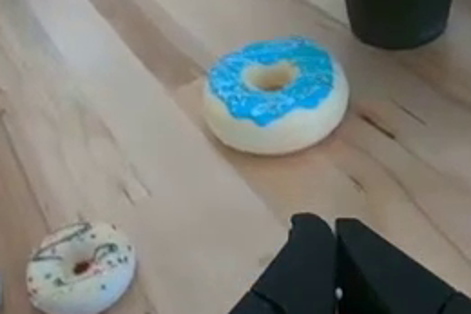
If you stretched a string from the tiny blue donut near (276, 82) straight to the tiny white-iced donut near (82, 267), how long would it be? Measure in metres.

Approximately 0.144 metres.

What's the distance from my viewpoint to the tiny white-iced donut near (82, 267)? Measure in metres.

0.266 metres, roughly.

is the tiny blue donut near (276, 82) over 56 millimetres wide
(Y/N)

Y

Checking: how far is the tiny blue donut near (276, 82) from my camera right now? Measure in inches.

13.2 inches.

